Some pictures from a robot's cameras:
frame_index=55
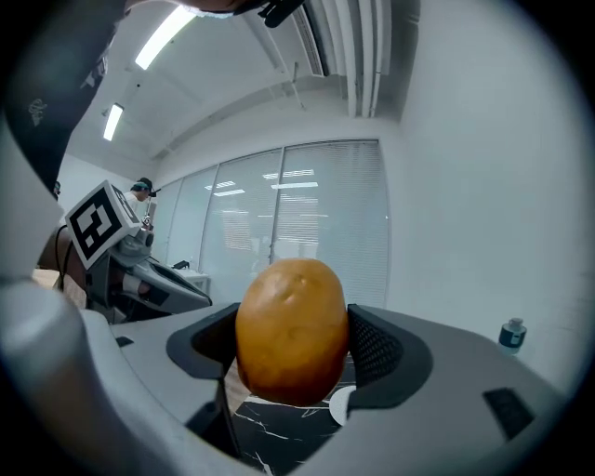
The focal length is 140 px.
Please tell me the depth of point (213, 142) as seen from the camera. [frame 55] 7.1ft
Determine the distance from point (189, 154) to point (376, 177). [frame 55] 11.8ft
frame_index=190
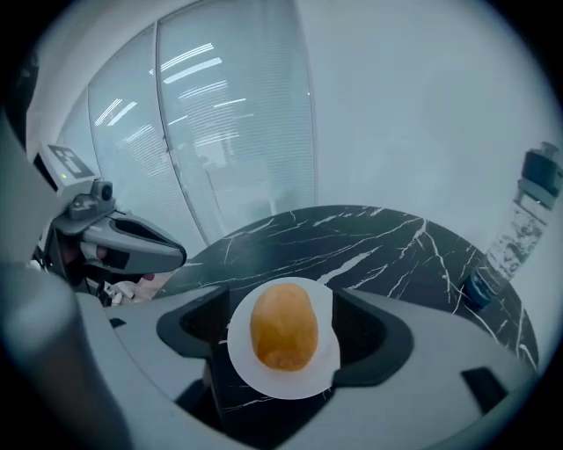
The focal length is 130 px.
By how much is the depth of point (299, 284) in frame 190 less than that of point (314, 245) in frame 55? 3.6ft
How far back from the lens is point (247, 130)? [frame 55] 6.2ft
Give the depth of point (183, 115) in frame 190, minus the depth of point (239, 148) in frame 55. -3.9ft
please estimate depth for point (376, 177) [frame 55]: 4.0ft
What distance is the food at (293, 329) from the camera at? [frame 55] 0.2ft
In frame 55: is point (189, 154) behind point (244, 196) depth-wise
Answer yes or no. yes
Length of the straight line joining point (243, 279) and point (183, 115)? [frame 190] 3.9ft
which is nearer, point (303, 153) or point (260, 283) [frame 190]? point (260, 283)
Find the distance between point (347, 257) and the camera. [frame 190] 0.8ft
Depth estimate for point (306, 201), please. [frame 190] 3.6ft
